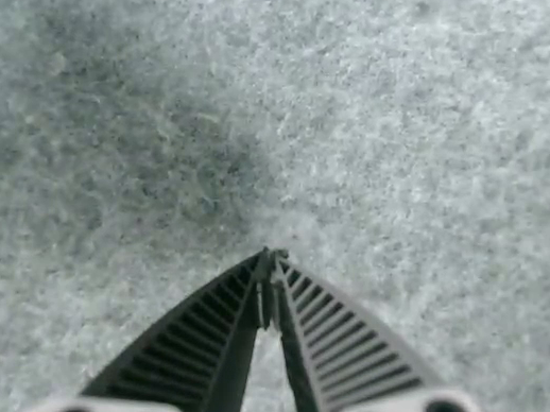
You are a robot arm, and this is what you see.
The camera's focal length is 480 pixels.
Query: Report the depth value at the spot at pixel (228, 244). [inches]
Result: 5.7 in.
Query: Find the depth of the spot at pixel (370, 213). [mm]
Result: 146 mm.
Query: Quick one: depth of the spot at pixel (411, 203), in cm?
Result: 14.6 cm.
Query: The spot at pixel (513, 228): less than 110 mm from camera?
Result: No.
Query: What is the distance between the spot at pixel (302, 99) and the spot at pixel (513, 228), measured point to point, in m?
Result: 0.076 m.
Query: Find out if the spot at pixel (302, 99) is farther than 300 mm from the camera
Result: No.
